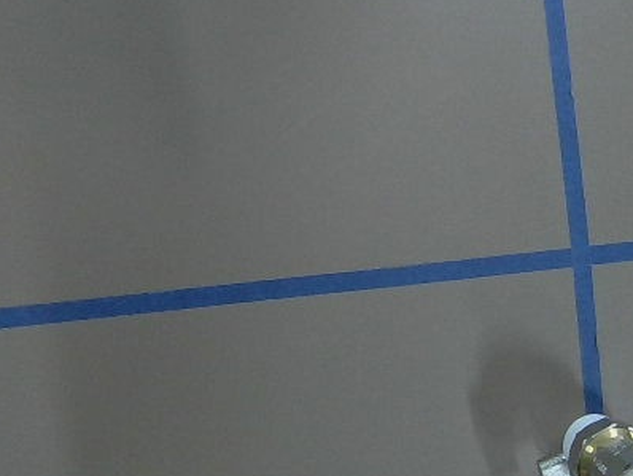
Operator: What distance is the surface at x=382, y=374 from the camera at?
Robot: 38.1 cm.
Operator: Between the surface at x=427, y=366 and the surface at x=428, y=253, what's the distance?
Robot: 5.9 cm.
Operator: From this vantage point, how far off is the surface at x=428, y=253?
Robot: 37.7 cm.
